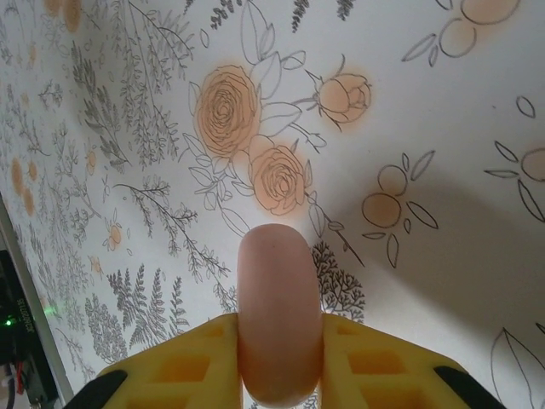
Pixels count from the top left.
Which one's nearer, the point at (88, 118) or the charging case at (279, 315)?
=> the charging case at (279, 315)
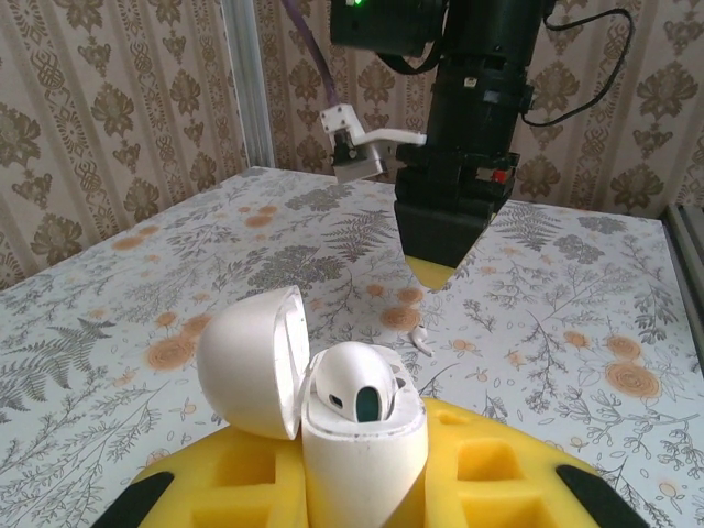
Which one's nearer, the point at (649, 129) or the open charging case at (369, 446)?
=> the open charging case at (369, 446)
